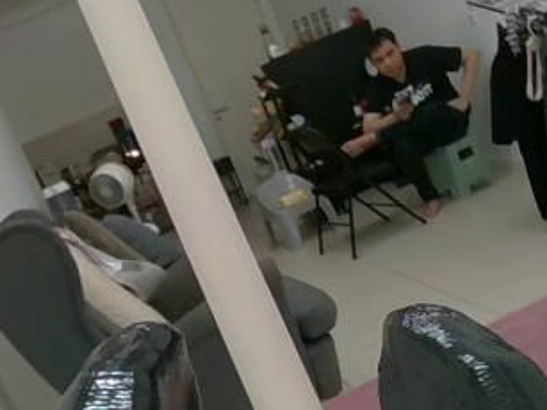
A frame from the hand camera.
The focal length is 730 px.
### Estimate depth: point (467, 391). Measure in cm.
Approx. 7.2cm.

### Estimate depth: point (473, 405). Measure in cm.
Approx. 7.0cm.

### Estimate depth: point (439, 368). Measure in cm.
Approx. 7.8cm.

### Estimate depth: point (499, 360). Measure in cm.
Approx. 7.5cm.

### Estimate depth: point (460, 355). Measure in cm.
Approx. 7.7cm.

